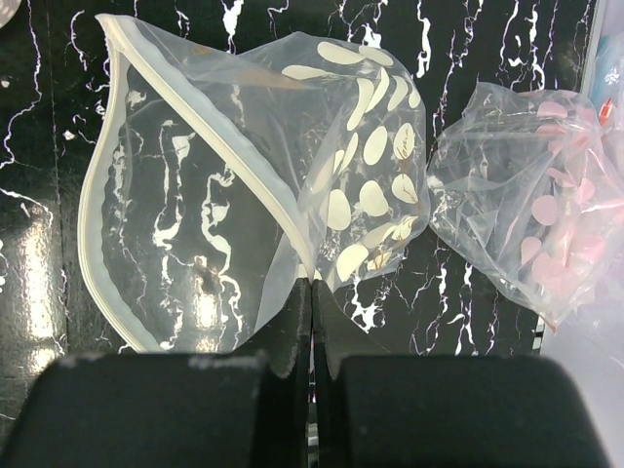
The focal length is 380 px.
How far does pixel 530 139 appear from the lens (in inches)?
13.00

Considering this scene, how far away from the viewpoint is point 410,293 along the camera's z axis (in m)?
0.410

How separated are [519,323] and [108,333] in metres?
0.455

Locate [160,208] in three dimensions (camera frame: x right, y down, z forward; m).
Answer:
(-0.128, -0.025, 0.314)

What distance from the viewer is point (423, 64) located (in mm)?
360

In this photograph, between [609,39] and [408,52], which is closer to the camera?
[408,52]

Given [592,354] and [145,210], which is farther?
[592,354]

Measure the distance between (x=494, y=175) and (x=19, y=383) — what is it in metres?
0.435

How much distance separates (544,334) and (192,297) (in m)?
0.444

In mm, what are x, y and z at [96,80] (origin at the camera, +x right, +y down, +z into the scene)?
(-164, -117, 281)

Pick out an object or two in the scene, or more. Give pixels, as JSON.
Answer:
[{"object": "clear zip-top bag", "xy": [195, 195]}]

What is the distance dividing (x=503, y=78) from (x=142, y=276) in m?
0.400

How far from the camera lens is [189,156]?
0.312m

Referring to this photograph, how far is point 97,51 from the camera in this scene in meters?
0.278

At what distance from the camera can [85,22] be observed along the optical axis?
27.2 cm

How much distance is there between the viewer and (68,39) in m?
0.271

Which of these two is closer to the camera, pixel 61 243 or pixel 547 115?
pixel 61 243

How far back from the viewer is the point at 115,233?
1.008ft
